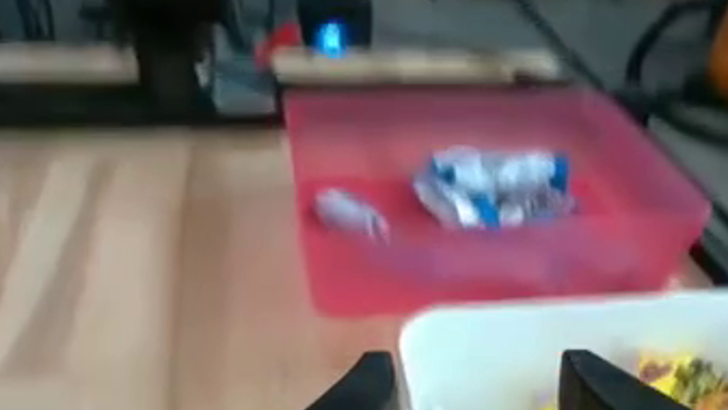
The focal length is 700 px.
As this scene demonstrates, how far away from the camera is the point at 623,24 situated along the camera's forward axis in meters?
3.469

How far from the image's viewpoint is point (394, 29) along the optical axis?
10.490 ft

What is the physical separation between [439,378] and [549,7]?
361.7cm

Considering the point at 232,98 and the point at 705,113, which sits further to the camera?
the point at 705,113

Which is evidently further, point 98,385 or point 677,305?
point 98,385

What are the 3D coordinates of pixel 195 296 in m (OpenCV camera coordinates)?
(-0.099, 0.055, 0.425)

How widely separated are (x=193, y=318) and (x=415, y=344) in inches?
6.62

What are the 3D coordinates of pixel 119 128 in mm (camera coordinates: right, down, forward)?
(-197, -61, 600)

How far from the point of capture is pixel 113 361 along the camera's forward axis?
0.378 meters

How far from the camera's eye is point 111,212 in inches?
19.62

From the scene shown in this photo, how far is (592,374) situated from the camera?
0.091 metres

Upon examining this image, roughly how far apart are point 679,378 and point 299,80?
0.453 metres

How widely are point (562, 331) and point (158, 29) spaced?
40.5 cm

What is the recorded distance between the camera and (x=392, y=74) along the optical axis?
72.7cm

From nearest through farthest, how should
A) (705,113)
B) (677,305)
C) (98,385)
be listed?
1. (677,305)
2. (98,385)
3. (705,113)

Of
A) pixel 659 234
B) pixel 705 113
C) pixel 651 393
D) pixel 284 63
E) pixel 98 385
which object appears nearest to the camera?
pixel 651 393

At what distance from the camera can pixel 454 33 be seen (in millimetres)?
3231

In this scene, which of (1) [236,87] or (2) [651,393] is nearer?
(2) [651,393]

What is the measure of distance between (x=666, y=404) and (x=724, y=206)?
96.07 inches

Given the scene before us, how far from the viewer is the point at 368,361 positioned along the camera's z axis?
9.6cm

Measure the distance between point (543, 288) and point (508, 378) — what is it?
4.70 inches

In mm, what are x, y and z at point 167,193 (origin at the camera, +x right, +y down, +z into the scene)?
(-140, -7, 523)

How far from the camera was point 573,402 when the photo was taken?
3.73 inches
